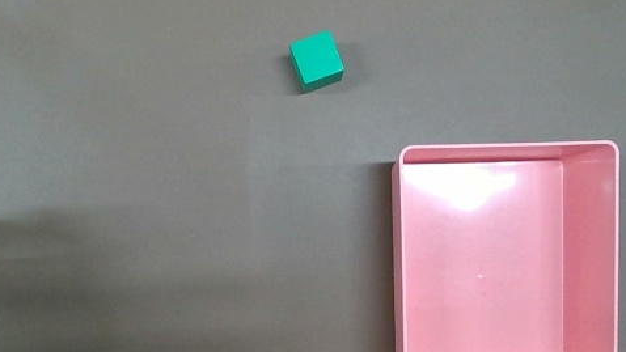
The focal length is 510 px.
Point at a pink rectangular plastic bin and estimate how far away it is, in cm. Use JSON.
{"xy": [506, 229], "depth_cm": 64.4}
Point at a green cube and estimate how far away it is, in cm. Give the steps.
Position in the image: (316, 59)
Endpoints: (308, 36), (325, 84)
Apparent size = sqrt((325 - 308)**2 + (84 - 36)**2) = 51 px
Actual size ~ 5.7 cm
Depth = focal length * actual size / apparent size = 510 * 5.7 / 51 = 57.0 cm
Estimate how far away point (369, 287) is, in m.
0.644
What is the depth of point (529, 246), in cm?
64.7
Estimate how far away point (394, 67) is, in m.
0.625
